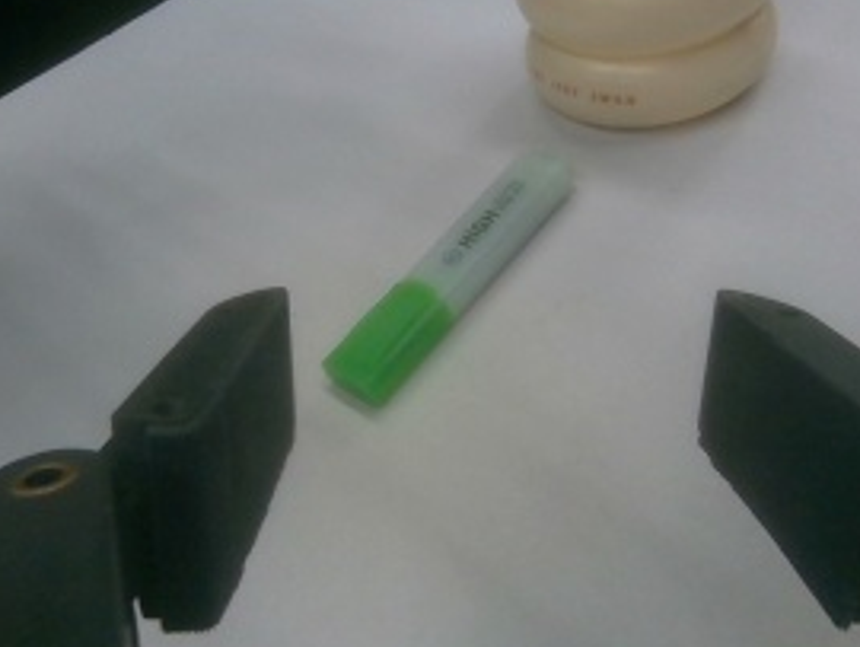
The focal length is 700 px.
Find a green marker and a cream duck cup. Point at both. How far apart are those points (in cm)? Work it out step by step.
Green marker: pixel (447, 275), depth: about 23.0 cm
Cream duck cup: pixel (648, 14), depth: about 24.1 cm
Difference in the image plane: about 11.5 cm
Depth difference = 24.1 - 23.0 = 1.1 cm
Total distance = sqrt(difference in the image plane^2 + depth difference^2) = sqrt(11.5^2 + 1.1^2) = 11.6 cm
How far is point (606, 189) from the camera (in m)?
0.263
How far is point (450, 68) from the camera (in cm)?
35.2
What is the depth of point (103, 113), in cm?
40.6
